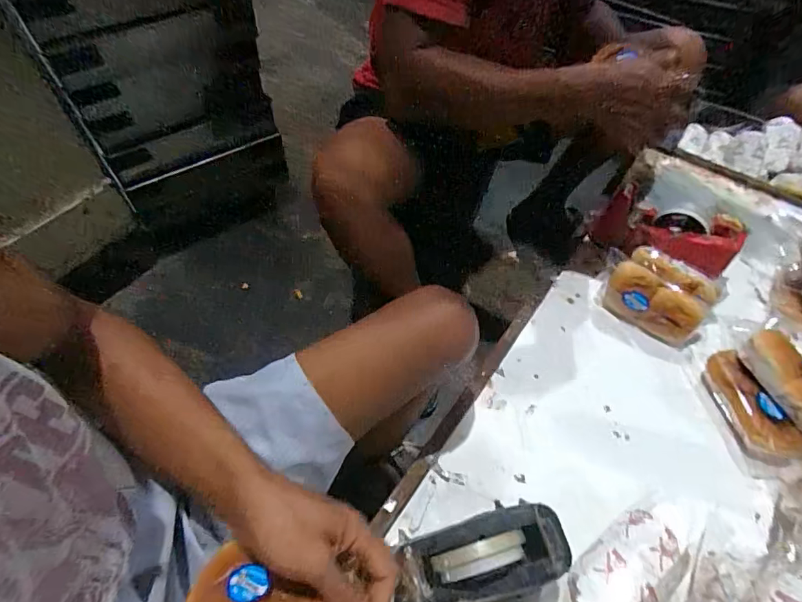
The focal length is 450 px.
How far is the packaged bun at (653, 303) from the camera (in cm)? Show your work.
Edges: (612, 268), (705, 319)
Real span ≈ 16.2 cm
Span in pixels = sqrt((705 - 612)^2 + (319 - 268)^2) = 106 px
Distance from the camera = focal length * real span / span in pixels = 450 * 16.2 / 106 = 68.8 cm
